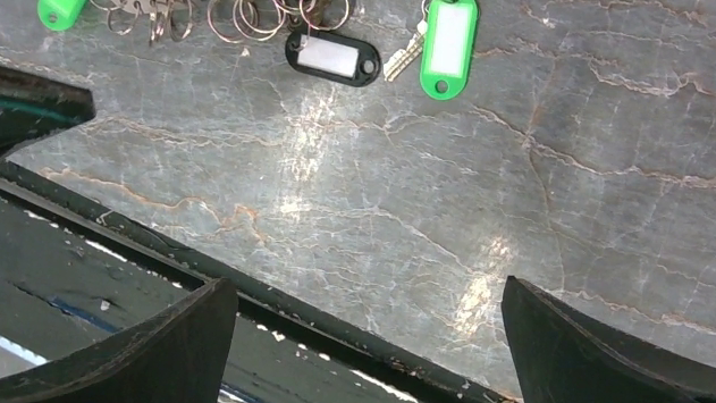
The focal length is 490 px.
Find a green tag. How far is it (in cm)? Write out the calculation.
Location: (452, 15)
Edge pixels: (424, 40), (473, 47)
Apparent size = √((473 − 424)² + (47 − 40)²) = 49 px
Real size ≈ 2.3 cm
Distance = focal length × real size ÷ apparent size = 490 × 2.3 ÷ 49 = 23.0 cm
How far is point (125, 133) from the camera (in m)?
0.289
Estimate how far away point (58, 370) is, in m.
0.082
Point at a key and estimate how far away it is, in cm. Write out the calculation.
Location: (405, 56)
Edge pixels: (385, 79), (426, 30)
Apparent size = √((426 − 385)² + (79 − 30)²) = 64 px
Real size ≈ 2.9 cm
Distance = focal length × real size ÷ apparent size = 490 × 2.9 ÷ 64 = 22.2 cm
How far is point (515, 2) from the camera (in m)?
0.216
